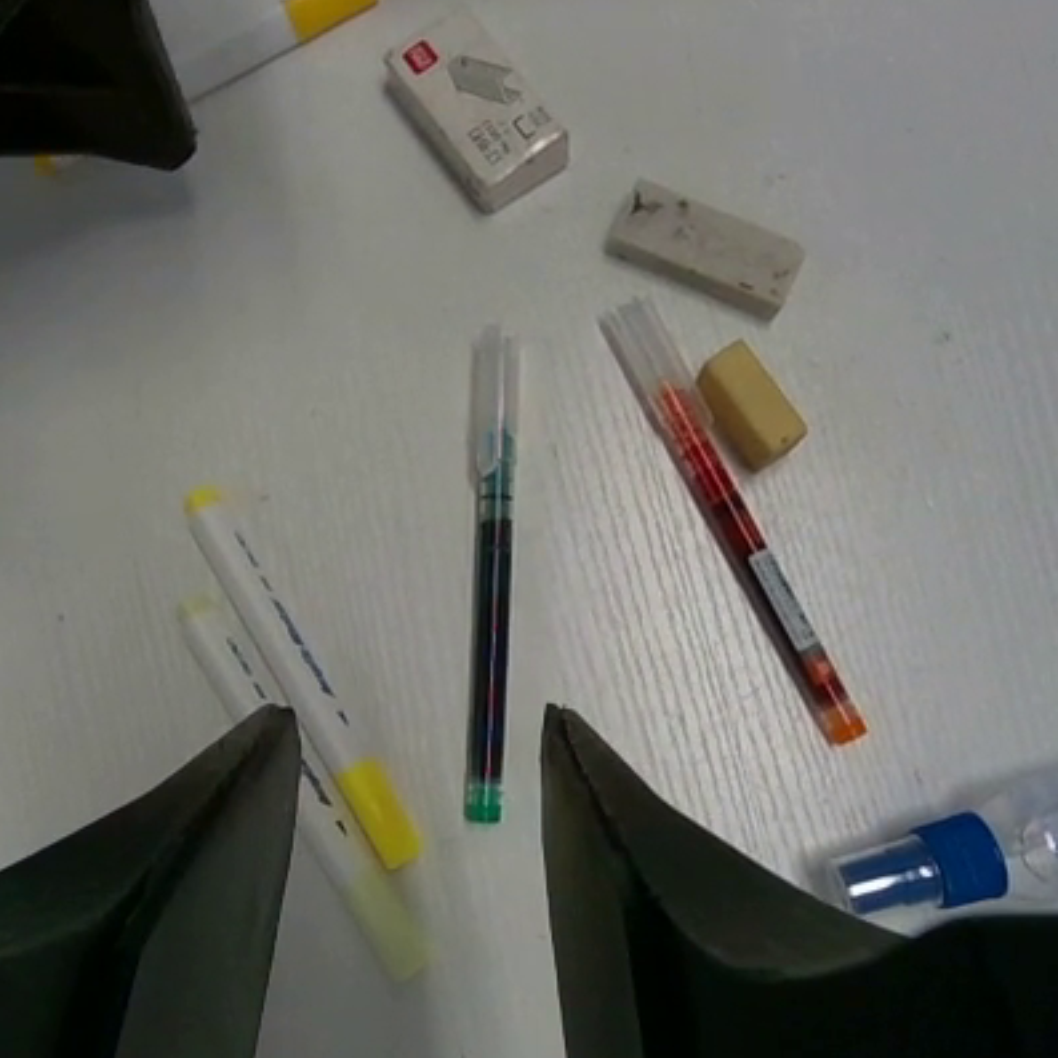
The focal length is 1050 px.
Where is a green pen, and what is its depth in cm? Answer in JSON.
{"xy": [489, 576], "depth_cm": 29.7}
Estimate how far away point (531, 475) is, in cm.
30.7
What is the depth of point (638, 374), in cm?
30.3
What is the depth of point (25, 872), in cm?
8.8
